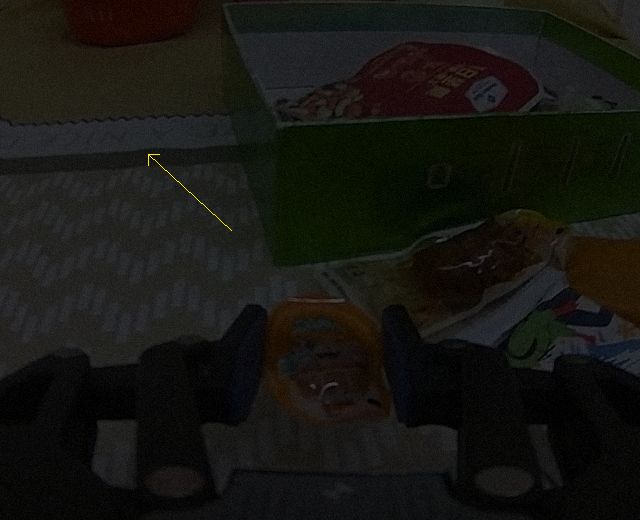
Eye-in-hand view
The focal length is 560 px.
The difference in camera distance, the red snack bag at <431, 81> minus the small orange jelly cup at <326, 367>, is 0.14 metres.
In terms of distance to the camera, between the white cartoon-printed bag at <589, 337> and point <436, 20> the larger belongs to point <436, 20>.
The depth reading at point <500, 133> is 0.24 metres.
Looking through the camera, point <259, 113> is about 0.24 metres away.
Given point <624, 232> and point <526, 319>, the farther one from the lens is point <624, 232>.
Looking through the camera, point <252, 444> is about 0.18 metres away.
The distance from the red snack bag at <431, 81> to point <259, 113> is 0.11 metres.
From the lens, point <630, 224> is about 0.29 metres away.
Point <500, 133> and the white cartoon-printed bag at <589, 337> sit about 0.10 metres from each other.
